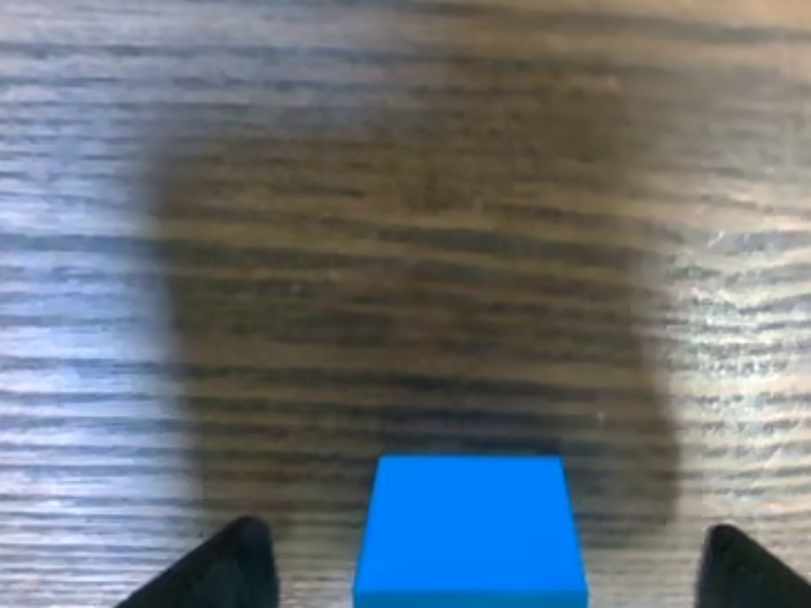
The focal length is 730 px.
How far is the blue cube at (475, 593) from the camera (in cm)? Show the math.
Real span ≈ 2.5 cm
Edges: (355, 593), (587, 593)
Span in pixels = 587 - 355 = 232 px
Distance = focal length · real span / span in pixels = 730 · 2.5 / 232 = 7.9 cm
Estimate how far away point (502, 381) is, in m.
0.097
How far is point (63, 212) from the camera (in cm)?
8.7
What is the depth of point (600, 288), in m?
0.093
